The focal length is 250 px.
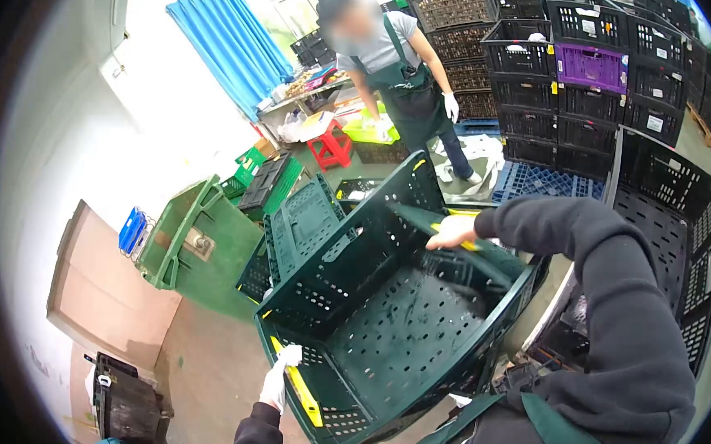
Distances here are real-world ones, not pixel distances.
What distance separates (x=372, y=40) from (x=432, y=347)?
1180 mm

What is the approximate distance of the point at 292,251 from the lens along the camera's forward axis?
3.272 ft

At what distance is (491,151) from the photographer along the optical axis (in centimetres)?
159.5

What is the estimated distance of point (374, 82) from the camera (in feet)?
3.473

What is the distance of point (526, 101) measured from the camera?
38.06 inches

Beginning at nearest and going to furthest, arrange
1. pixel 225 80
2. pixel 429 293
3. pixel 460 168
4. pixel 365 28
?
pixel 429 293 < pixel 365 28 < pixel 460 168 < pixel 225 80

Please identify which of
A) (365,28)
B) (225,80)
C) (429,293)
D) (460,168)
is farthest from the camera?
(225,80)

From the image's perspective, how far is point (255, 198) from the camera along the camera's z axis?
178.2cm

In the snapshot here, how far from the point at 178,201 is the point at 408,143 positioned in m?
1.751

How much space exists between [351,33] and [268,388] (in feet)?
4.340

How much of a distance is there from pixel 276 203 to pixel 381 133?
1.024 metres

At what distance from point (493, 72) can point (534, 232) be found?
3.722 ft

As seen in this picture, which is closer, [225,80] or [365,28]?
[365,28]

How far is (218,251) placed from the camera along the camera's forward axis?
129.3cm

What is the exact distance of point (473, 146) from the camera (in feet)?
5.611

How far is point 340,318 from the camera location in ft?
2.370

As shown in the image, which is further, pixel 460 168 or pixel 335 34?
pixel 460 168

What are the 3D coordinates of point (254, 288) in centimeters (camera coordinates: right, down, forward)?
(-53.3, 34.2, 119.6)

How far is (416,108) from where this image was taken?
1155 millimetres

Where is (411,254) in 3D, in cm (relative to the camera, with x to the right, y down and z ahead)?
(17.0, 10.1, 74.8)

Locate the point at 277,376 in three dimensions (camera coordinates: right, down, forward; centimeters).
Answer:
(-15.7, 29.7, 40.2)

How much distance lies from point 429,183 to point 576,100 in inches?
37.75
